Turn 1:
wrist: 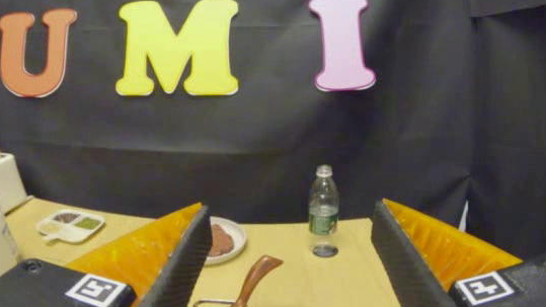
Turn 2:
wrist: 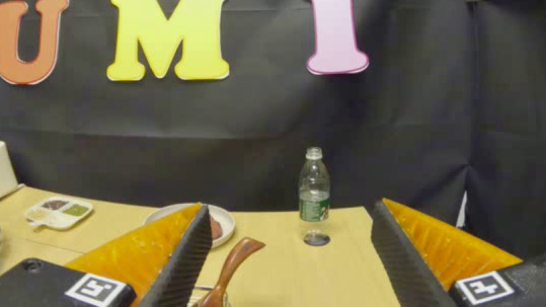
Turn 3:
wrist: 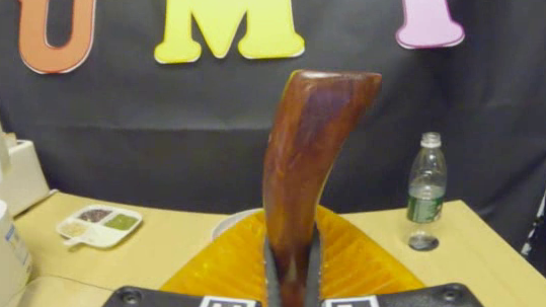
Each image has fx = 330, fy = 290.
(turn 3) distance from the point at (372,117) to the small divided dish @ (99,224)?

0.637m

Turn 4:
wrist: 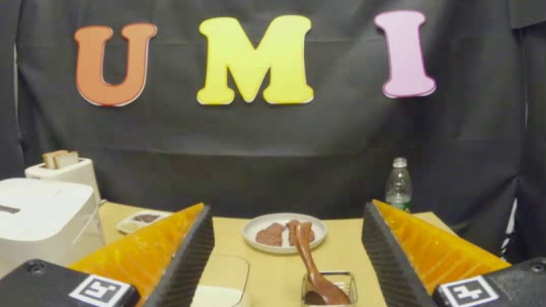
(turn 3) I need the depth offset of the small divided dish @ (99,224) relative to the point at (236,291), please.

0.500m

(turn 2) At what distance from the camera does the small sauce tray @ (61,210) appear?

0.682m

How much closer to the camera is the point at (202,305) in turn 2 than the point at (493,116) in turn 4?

0.507m

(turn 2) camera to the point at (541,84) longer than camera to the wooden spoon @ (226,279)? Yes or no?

yes

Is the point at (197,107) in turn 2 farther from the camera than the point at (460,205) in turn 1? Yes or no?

no

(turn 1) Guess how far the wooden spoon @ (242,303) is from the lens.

0.394m

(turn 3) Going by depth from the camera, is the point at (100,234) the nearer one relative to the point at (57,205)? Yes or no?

yes

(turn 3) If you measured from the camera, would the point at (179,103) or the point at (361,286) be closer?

the point at (361,286)

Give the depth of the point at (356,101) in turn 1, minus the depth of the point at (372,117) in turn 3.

0.147m

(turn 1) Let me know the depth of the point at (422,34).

0.777m

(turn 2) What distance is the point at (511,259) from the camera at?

0.084m

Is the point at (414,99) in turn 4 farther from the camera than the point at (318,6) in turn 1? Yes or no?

yes

